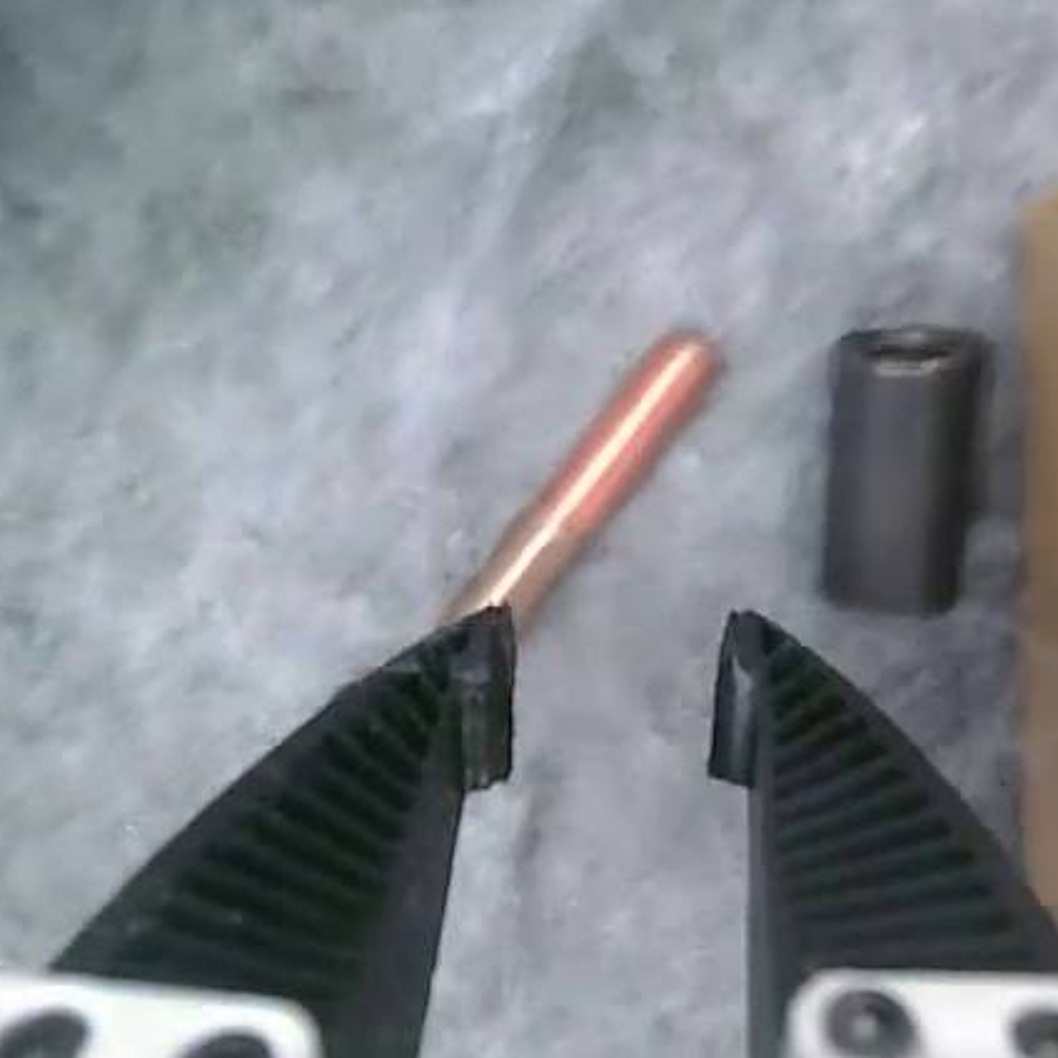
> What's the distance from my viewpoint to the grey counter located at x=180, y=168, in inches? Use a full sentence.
From the lens, the grey counter located at x=180, y=168 is about 5.1 in away.
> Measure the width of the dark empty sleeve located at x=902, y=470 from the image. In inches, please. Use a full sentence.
The physical width of the dark empty sleeve located at x=902, y=470 comes out to 0.7 in.
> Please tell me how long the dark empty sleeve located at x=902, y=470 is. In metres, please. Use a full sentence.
The longest side of the dark empty sleeve located at x=902, y=470 is approximately 0.036 m.
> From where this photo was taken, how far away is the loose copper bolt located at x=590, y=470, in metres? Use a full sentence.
The distance between the lens and the loose copper bolt located at x=590, y=470 is 0.140 m.
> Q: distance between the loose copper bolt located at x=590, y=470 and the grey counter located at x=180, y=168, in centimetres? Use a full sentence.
From the loose copper bolt located at x=590, y=470 to the grey counter located at x=180, y=168 it is 5.9 cm.
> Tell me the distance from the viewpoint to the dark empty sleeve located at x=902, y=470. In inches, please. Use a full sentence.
The camera sees the dark empty sleeve located at x=902, y=470 at a depth of 5.3 in.
